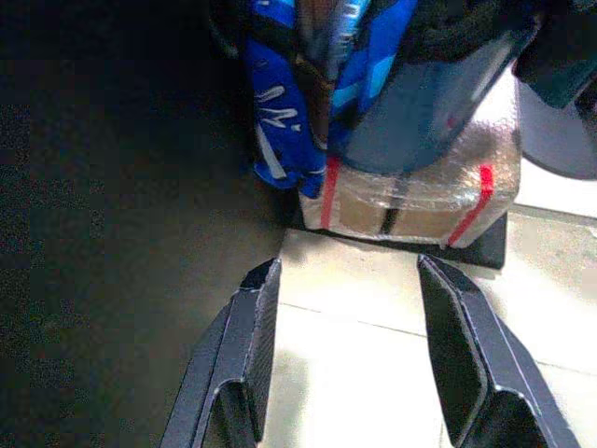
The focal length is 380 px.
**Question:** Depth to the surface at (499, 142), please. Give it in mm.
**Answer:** Approximately 537 millimeters

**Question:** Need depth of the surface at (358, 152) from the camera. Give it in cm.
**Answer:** Approximately 52.6 centimeters

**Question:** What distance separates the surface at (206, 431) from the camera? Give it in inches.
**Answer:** Approximately 2.5 inches

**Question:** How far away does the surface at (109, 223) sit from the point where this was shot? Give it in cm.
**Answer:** Approximately 25.6 centimeters

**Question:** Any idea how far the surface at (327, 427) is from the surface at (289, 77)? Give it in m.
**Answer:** Approximately 0.572 meters

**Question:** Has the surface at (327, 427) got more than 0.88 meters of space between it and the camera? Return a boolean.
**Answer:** False

